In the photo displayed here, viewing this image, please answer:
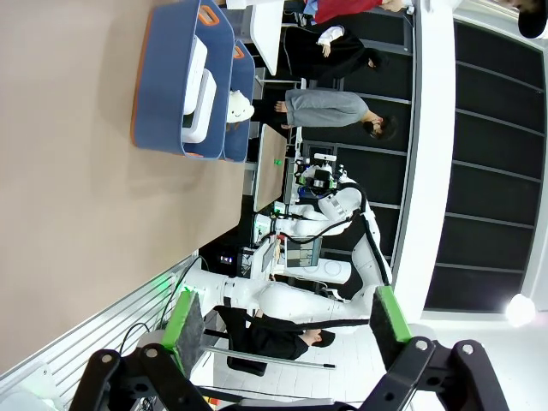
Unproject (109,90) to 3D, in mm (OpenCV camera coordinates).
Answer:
(-231, -168, 372)

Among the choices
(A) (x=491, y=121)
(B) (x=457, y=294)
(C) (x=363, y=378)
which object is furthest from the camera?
(B) (x=457, y=294)

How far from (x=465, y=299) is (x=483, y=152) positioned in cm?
226.8

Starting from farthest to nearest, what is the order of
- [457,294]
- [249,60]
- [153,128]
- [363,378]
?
[457,294] → [363,378] → [249,60] → [153,128]

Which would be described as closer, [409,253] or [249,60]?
[249,60]

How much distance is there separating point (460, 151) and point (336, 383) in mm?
3485

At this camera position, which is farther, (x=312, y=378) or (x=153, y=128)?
(x=312, y=378)

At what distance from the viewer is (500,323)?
3.821m

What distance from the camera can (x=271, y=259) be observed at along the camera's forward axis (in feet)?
8.546

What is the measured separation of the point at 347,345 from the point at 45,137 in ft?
12.999

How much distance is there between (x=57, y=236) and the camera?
313 millimetres

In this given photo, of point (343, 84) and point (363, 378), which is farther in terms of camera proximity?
point (343, 84)

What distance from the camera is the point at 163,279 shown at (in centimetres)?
91.1

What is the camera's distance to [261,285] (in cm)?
105.9

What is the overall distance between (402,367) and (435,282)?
4.861m

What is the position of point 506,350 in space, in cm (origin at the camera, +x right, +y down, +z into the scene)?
(340.4, 205.5, 328.4)

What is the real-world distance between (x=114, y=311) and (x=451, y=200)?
14.612 ft

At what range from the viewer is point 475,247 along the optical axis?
3984mm

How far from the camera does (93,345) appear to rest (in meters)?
0.571

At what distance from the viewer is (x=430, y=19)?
3575 millimetres

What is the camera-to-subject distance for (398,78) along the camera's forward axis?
157.69 inches

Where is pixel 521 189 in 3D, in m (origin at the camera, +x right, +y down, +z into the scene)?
(3.803, -0.315, 3.696)

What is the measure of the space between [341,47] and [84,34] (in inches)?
137.24
